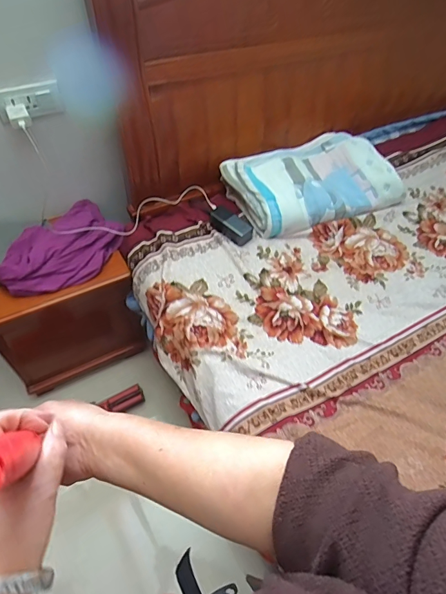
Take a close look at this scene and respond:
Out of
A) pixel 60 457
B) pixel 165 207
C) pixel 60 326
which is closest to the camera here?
pixel 60 457

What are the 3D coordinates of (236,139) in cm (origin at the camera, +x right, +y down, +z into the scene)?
(4.1, -46.8, 113.3)

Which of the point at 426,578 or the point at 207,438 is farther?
the point at 207,438

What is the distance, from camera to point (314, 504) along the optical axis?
263 millimetres

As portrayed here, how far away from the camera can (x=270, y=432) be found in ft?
2.595

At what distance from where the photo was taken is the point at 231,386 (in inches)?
33.20

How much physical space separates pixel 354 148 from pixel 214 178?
1.469 feet

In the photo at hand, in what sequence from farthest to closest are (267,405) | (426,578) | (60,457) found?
(267,405) > (60,457) > (426,578)

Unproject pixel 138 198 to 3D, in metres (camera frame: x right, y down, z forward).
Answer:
(-0.238, -0.280, 1.080)

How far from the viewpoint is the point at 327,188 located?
1.152m

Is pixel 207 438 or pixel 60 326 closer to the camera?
pixel 207 438

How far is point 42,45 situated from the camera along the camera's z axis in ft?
2.838

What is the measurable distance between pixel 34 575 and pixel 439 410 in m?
0.849

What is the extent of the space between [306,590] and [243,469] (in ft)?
0.277

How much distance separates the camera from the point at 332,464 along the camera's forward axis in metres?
0.277

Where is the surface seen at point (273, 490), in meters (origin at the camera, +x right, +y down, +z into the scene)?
(0.038, 0.145, 0.286)

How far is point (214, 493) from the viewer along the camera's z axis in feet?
0.973

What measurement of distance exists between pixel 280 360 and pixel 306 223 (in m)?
0.434

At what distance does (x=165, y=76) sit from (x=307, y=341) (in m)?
0.729

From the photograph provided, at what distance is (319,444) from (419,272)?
92.6cm

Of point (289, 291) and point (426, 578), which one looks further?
point (289, 291)

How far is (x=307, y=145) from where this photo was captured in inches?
47.17

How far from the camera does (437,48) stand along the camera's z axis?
128.8 centimetres
